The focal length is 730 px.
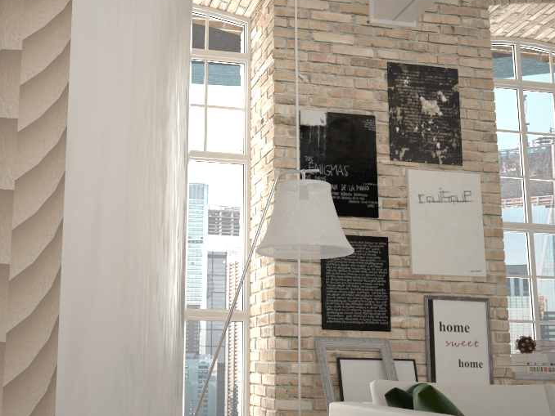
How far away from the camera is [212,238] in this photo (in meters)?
5.76

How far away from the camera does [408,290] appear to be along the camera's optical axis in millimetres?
5415

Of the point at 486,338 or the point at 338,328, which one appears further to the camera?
the point at 486,338

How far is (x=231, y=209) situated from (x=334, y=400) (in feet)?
5.77

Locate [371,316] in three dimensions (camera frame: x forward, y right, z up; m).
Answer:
(5.26, 0.65, -0.77)

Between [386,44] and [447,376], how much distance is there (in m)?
2.52

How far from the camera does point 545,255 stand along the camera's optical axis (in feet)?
21.7

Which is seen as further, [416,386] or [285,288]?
[285,288]

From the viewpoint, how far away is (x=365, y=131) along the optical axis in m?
5.54

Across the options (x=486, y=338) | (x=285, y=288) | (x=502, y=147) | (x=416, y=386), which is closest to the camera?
(x=416, y=386)

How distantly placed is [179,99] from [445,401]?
327 centimetres

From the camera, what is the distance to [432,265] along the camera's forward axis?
18.0 feet

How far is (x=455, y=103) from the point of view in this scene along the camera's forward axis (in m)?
5.83

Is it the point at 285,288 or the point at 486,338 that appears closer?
the point at 285,288

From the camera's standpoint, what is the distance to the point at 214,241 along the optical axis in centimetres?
576

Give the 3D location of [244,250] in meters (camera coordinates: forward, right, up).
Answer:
(5.80, -0.27, -0.34)

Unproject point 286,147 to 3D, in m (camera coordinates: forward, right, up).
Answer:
(5.36, 0.06, 0.44)

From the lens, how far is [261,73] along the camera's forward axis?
18.9 feet

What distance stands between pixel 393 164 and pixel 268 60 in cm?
123

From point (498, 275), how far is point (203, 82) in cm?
274

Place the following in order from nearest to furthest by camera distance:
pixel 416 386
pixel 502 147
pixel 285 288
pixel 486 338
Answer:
pixel 416 386 → pixel 285 288 → pixel 486 338 → pixel 502 147

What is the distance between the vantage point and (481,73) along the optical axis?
19.6ft

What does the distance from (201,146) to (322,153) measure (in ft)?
3.49
